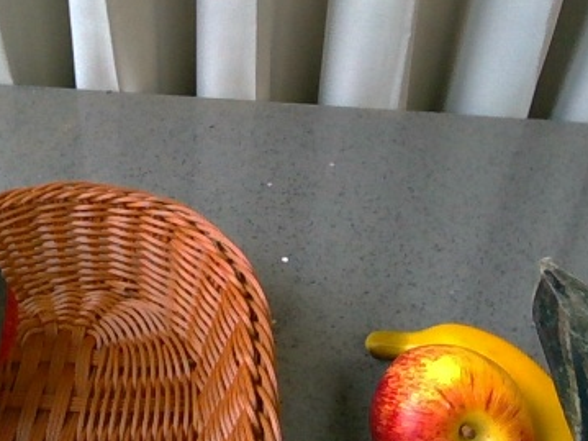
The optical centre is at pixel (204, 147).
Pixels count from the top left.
Operator: Give me the position of the red apple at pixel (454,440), taking the gripper's closed fingertip point as the reference, in m along the camera axes (x right, y up, z backward).
Robot: (0.104, -0.111, -0.190)
